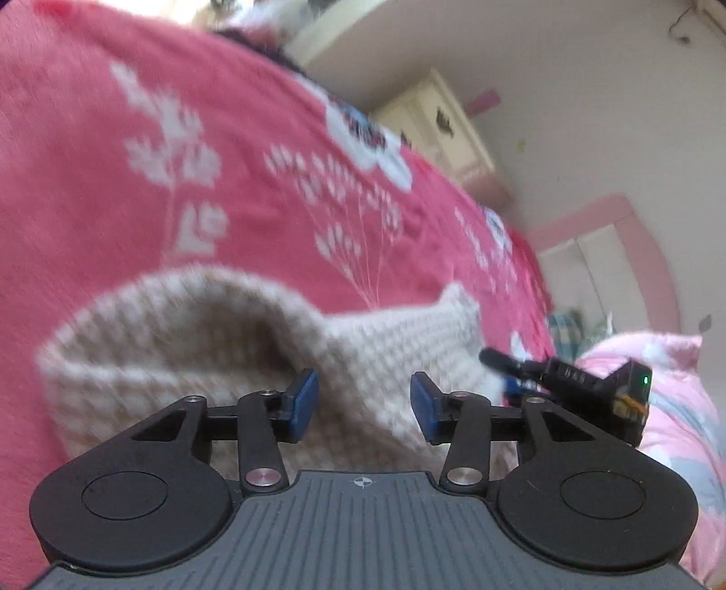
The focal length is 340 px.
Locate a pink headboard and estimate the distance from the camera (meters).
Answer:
(613, 227), 1.023 meters

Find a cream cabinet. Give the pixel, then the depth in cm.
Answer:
(440, 123), 114.1 cm

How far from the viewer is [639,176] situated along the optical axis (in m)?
0.970

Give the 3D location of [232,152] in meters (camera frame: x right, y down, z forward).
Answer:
(-0.101, -0.110, 0.224)

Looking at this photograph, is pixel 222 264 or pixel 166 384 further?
pixel 222 264

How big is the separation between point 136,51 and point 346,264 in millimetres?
269

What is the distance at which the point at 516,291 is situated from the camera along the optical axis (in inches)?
28.78

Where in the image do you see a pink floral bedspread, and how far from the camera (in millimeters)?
[136, 159], 159 millimeters

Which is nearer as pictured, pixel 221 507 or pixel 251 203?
pixel 221 507

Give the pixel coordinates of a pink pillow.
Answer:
[658,363]

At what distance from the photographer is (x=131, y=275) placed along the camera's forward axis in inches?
5.51

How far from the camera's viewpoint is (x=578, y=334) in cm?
96.1

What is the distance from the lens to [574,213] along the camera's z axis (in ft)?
3.682

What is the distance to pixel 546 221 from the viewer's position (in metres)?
1.231

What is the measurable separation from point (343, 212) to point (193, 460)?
0.915ft

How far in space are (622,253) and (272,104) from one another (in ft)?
4.120

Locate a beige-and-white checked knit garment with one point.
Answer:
[218,345]

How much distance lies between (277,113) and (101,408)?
0.291 meters

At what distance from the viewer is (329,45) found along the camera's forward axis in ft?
3.414

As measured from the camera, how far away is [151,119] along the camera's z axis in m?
0.174

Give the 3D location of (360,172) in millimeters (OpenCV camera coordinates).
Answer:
(-6, -144, 371)

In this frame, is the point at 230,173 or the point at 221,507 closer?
the point at 221,507
